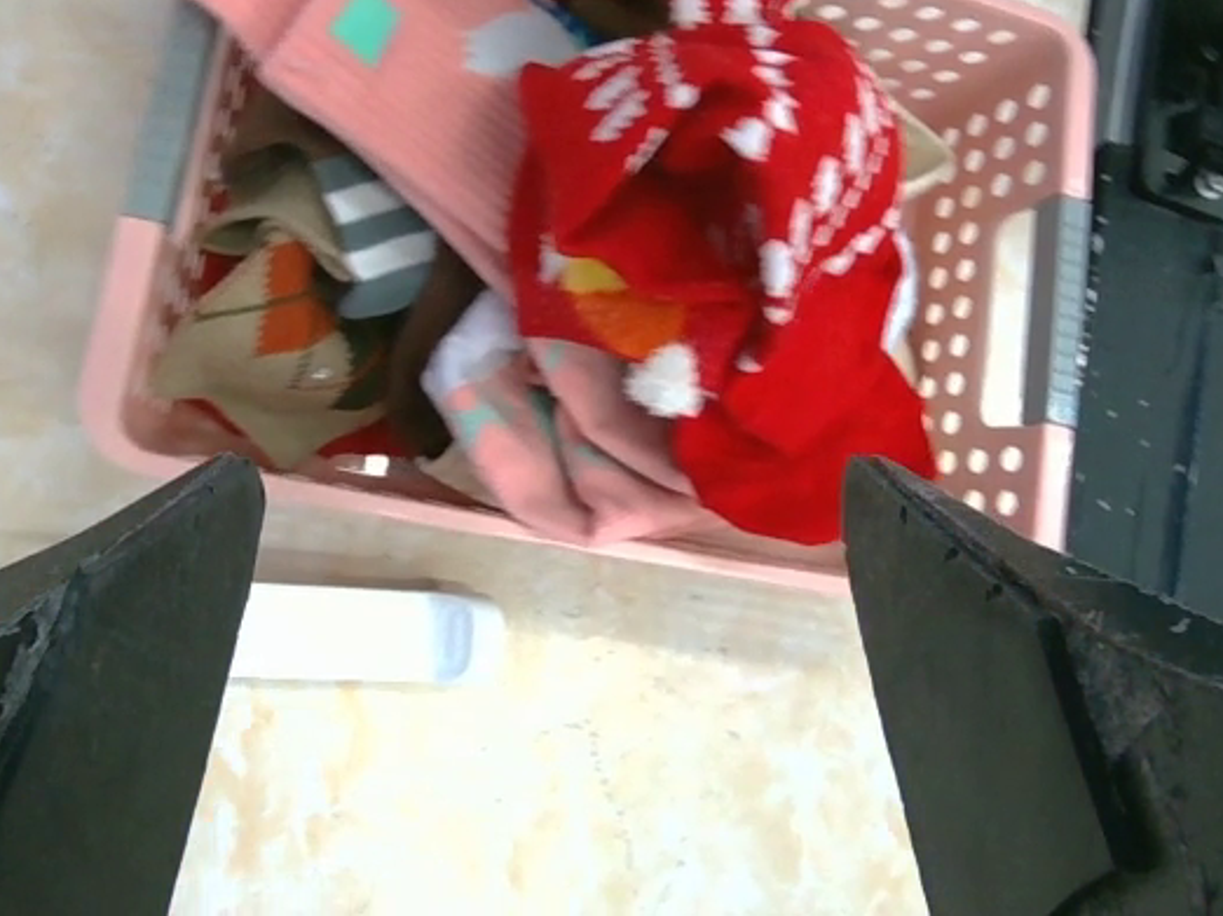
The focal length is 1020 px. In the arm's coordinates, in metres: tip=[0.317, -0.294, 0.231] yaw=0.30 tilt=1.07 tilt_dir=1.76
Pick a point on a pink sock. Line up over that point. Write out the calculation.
Pink sock: pixel (404, 50)
Going straight down, the gripper lands at: (447, 514)
Error right in the image ≈ -0.017 m
Error up in the image ≈ 0.124 m
Image right, in the arm's axes = (cos(yaw), sin(yaw)) = (cos(0.30), sin(0.30)) = (0.955, 0.296)
Image up, in the arm's axes = (-sin(yaw), cos(yaw)) = (-0.296, 0.955)
Move = error right × image right + error up × image up = -0.017 × (0.955, 0.296) + 0.124 × (-0.296, 0.955) = (-0.053, 0.113) m
Goal = tip + move = (0.317, -0.294) + (-0.053, 0.113) = (0.264, -0.181) m
Distance to move = √((-0.053)² + 0.113²) = 0.125 m
Lined up before moving (within 0.02 m)? 0.125 ≥ 0.02, so no
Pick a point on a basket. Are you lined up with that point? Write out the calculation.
Basket: pixel (975, 59)
Going straight down, the gripper lands at: (447, 514)
Error right in the image ≈ 0.198 m
Error up in the image ≈ 0.172 m
Image right, in the arm's axes = (cos(yaw), sin(yaw)) = (cos(0.30), sin(0.30)) = (0.955, 0.296)
Image up, in the arm's axes = (-sin(yaw), cos(yaw)) = (-0.296, 0.955)
Move = error right × image right + error up × image up = 0.198 × (0.955, 0.296) + 0.172 × (-0.296, 0.955) = (0.138, 0.223) m
Goal = tip + move = (0.317, -0.294) + (0.138, 0.223) = (0.455, -0.071) m
Distance to move = √(0.138² + 0.223²) = 0.262 m
Lined up (within 0.02 m)? 0.262 ≥ 0.02, so no
